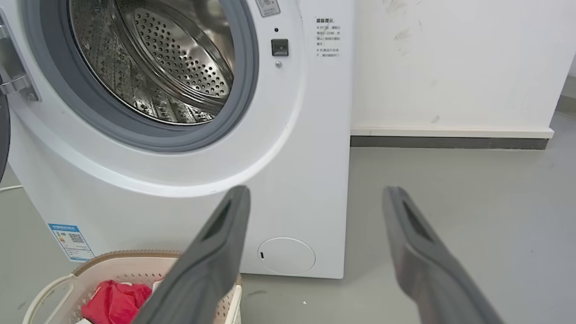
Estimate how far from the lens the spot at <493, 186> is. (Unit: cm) About 94.0 centimetres.
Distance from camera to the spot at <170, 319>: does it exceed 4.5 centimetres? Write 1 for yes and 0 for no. 1
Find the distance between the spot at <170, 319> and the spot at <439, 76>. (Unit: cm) approx 109.3 centimetres
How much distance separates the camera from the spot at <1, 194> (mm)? Looks like 1076 millimetres.
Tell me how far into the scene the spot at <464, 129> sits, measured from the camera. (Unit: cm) The spot at <464, 129> sits about 108.3 centimetres away.
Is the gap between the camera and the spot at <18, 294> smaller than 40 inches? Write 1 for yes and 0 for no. 1
